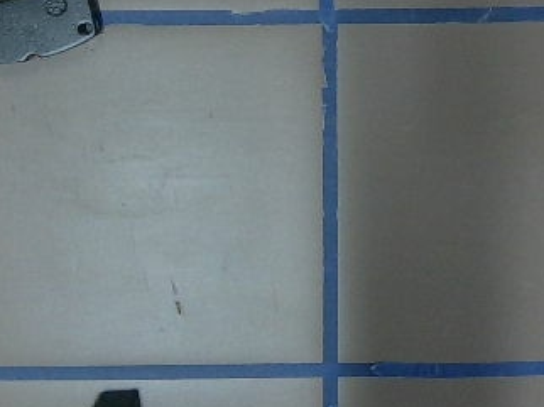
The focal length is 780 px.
The estimated depth of the pad plate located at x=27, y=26 from the camera is 50 cm.
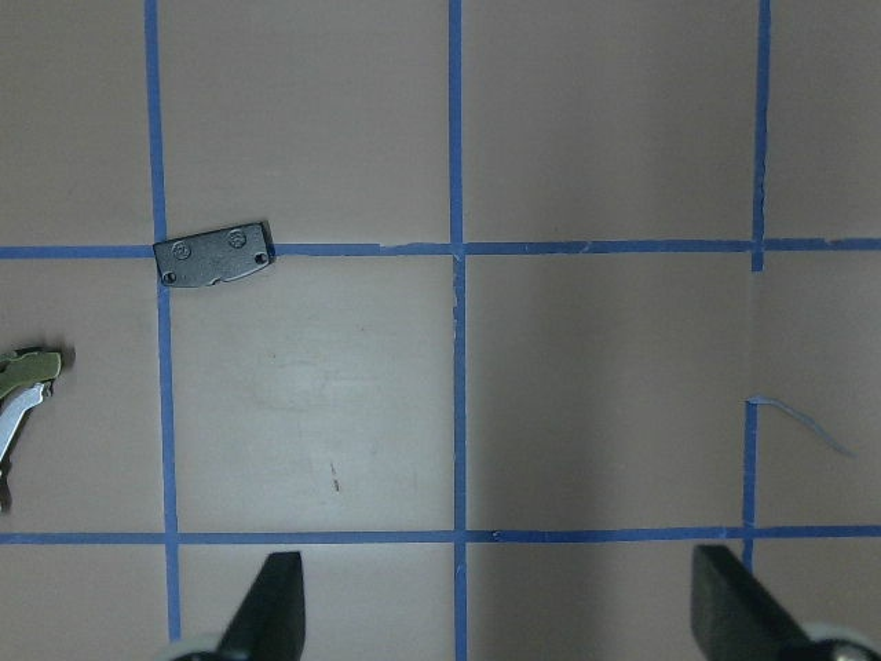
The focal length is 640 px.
The estimated depth of the pad plate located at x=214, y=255 from the camera is 51 cm.
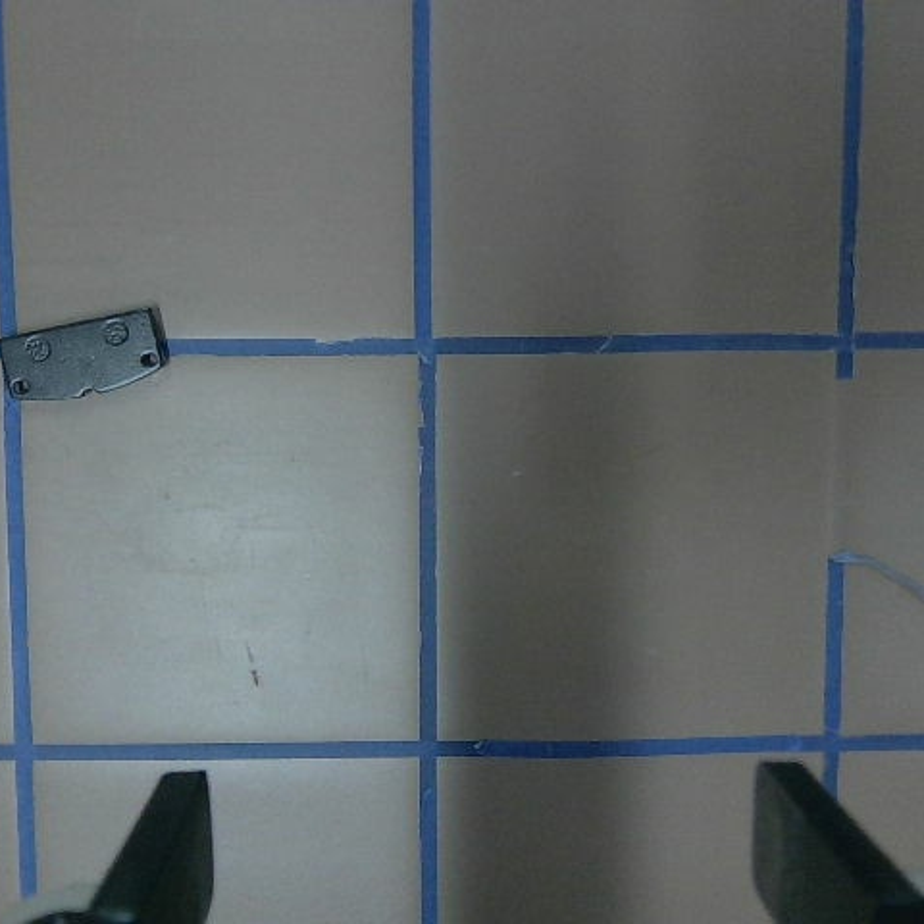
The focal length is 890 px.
The estimated depth of the pad plate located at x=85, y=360 from the camera is 51 cm.
